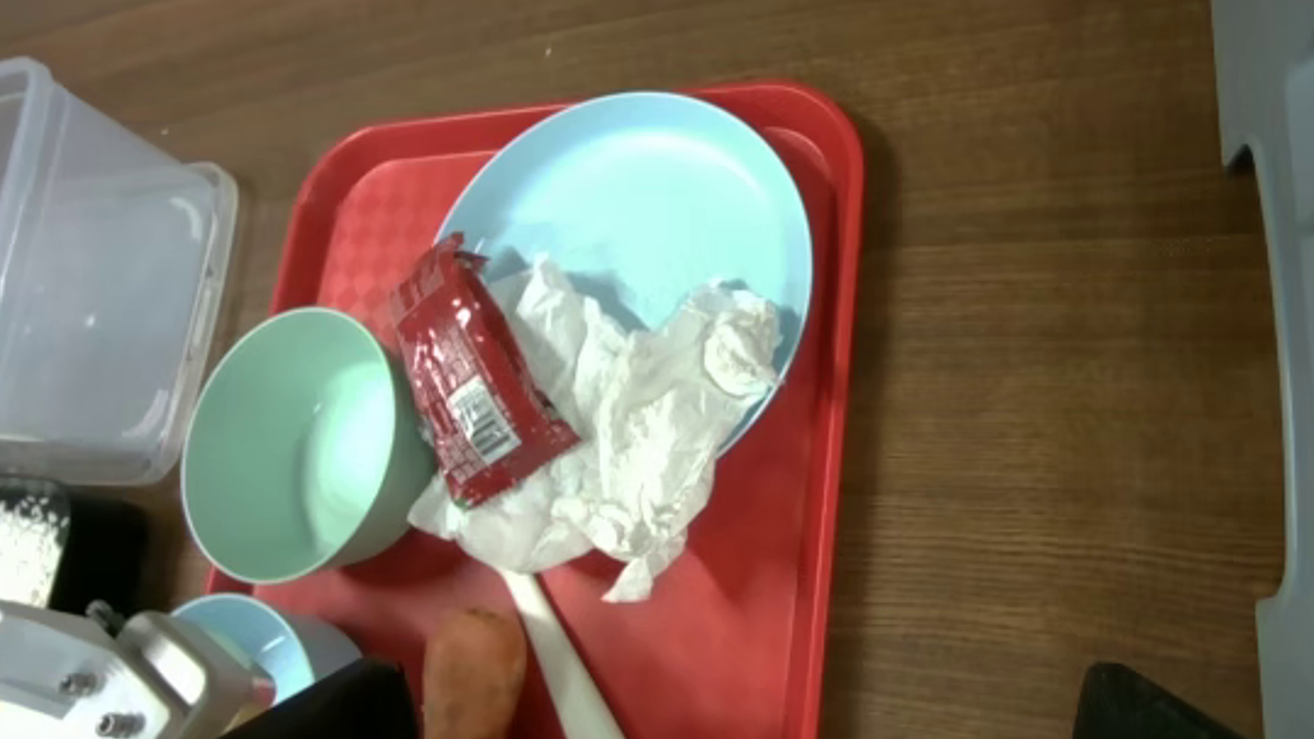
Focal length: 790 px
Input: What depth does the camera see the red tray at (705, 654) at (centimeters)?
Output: 30.2 cm.
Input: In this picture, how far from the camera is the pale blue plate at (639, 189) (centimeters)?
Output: 35.7 cm.
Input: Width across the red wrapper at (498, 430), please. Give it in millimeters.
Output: 47 mm.
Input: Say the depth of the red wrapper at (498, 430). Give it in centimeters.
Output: 31.0 cm.
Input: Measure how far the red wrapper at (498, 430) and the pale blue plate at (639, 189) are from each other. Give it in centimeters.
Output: 12.7 cm.
